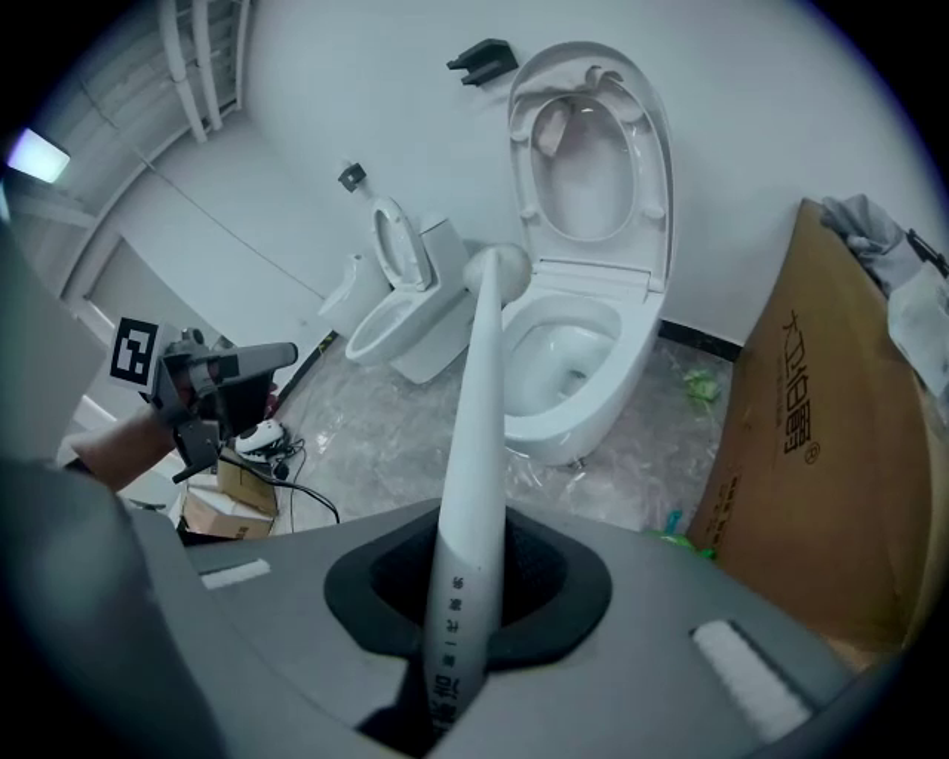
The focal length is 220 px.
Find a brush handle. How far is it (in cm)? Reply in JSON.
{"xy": [470, 476], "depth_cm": 8.4}
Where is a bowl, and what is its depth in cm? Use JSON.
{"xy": [571, 372], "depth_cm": 70.9}
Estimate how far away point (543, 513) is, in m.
0.082
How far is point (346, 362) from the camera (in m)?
1.749
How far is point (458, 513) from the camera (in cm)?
7.5
